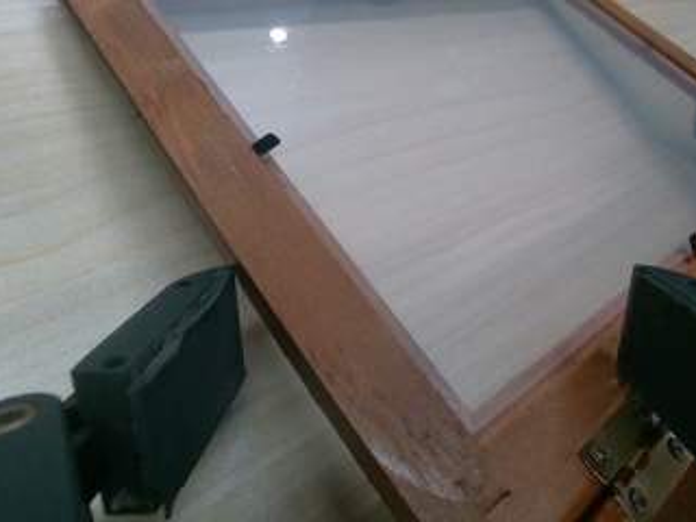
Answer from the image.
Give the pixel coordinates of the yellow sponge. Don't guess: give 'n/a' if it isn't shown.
n/a
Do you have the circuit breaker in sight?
no
